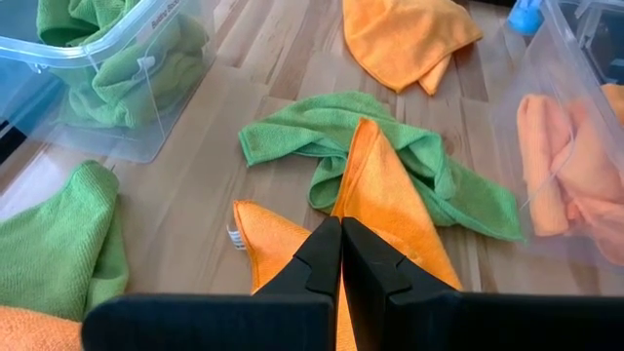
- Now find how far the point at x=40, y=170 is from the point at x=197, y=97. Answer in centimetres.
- Best guess: 18.3cm.
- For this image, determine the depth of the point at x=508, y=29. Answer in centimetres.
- Around 56.4cm.
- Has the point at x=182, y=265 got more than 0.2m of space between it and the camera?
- Yep.
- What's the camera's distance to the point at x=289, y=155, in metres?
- It's about 0.361m away.
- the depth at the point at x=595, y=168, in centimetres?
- Approximately 27.6cm.
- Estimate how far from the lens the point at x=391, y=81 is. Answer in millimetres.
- Its depth is about 444mm.
